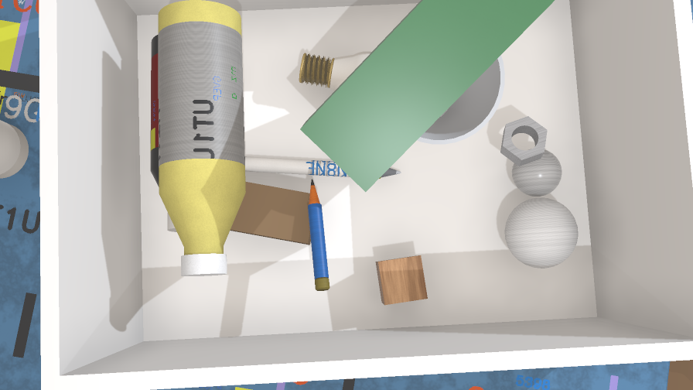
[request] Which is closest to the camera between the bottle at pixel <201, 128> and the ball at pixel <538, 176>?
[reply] The nearer to the camera, of the bottle at pixel <201, 128> and the ball at pixel <538, 176>, is the bottle.
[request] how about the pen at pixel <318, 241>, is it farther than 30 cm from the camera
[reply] yes
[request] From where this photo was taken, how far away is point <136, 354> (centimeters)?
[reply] The distance from the camera to point <136, 354> is 46.0 cm.
